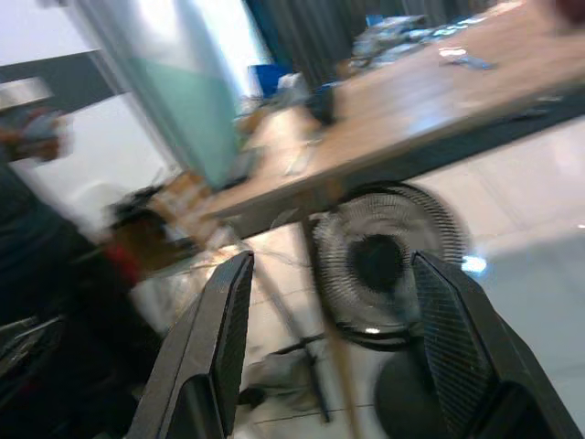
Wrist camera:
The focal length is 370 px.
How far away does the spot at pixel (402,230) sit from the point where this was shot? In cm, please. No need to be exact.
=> 69 cm.
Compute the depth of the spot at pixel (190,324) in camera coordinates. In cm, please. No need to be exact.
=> 8 cm.
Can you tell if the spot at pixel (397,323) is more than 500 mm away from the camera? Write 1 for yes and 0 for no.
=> 1
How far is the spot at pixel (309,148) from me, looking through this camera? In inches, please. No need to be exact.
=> 29 in.
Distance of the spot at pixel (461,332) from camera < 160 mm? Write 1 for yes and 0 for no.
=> 1
